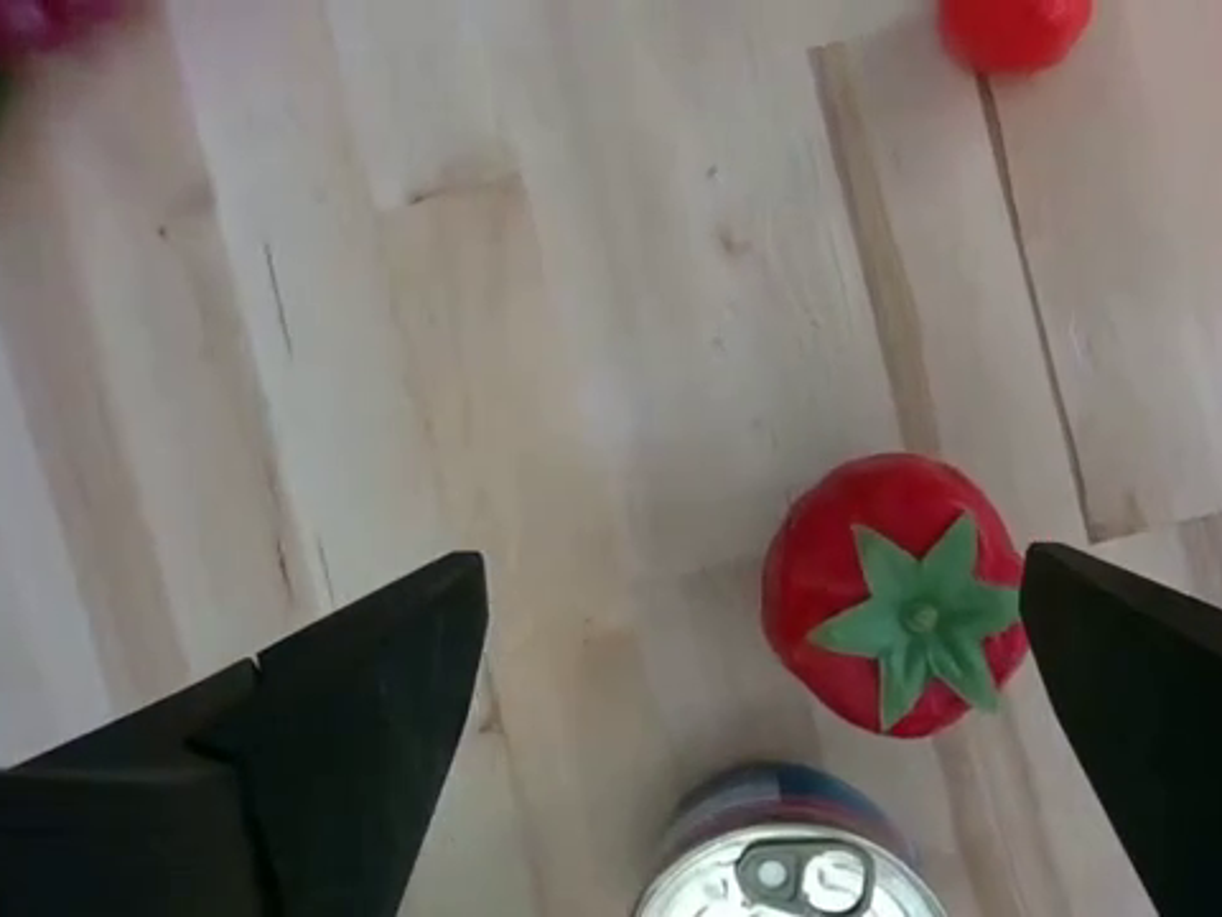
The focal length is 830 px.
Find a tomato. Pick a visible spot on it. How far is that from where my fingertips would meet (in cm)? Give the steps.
Where the fingertips would meet: at (776, 595), depth ≈ 10.9 cm
Tomato: at (902, 592), depth ≈ 17.6 cm
Ahead = object depth - fingertip depth = 17.6 - 10.9 = 6.7 cm
Right of the fingertips ≈ 3.3 cm
Down from the fingertips ≈ 1.1 cm
Total distance = sqrt(ahead^2 + right^2 + down^2) = sqrt(6.7^2 + 3.3^2 + 1.1^2) = 7.5 cm
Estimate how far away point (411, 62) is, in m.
0.237
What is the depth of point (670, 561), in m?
0.238
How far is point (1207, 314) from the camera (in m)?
0.229
